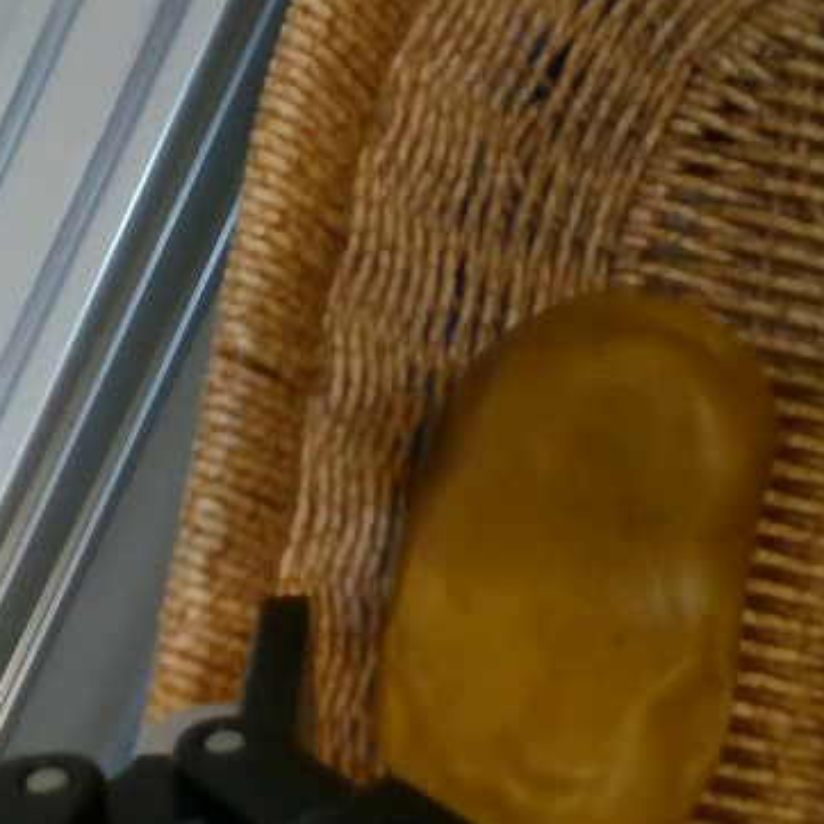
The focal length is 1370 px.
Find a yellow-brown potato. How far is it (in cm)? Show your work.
Position in the image: (583, 579)
Edge pixels: (402, 546), (743, 603)
Size in pixels = √((743 − 402)² + (603 − 546)²) = 346 px
Physical size ≈ 5.3 cm
Distance from the camera = focal length × physical size / size in pixels = 1370 × 5.3 / 346 = 21.0 cm
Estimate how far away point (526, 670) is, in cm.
21.1
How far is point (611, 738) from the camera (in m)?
0.207
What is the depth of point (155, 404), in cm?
34.7
